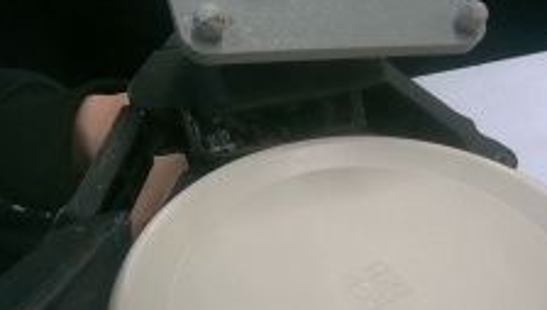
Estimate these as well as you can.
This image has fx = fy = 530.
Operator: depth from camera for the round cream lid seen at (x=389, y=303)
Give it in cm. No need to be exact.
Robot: ~7 centimetres
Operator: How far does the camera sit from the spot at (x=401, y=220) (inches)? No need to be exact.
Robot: ~3 inches
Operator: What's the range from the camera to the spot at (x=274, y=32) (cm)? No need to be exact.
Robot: ~10 centimetres
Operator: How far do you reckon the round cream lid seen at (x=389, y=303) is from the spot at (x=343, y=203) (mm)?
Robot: ~20 millimetres
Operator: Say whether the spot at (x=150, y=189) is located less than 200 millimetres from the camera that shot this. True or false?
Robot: true
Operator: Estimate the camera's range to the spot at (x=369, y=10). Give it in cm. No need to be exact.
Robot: ~10 centimetres
